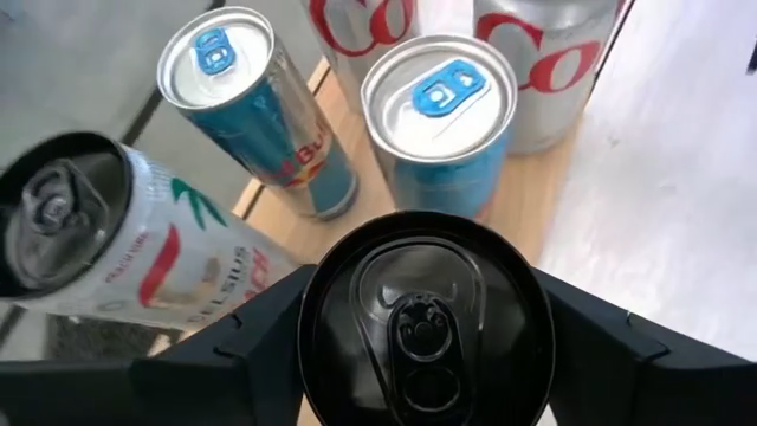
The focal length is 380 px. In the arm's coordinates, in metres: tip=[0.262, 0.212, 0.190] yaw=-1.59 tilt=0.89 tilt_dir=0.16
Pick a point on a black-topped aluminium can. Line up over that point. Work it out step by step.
Black-topped aluminium can: at (424, 316)
Going straight down, the gripper lands at: (417, 283)
Error right in the image ≈ 0.004 m
Error up in the image ≈ -0.016 m
Image right, in the arm's axes = (cos(yaw), sin(yaw)) = (cos(-1.59), sin(-1.59)) = (-0.019, -1.000)
Image up, in the arm's axes = (-sin(yaw), cos(yaw)) = (1.000, -0.019)
Move = error right * image right + error up * image up = 0.004 * (-0.019, -1.000) + (-0.016) * (1.000, -0.019) = (-0.016, -0.004) m
Target = tip + move = (0.262, 0.212) + (-0.016, -0.004) = (0.246, 0.208) m
Distance to move = sqrt((-0.016)^2 + (-0.004)^2) = 0.016 m
Lined up before moving (within 0.02 m)? 0.016 < 0.02, so yes
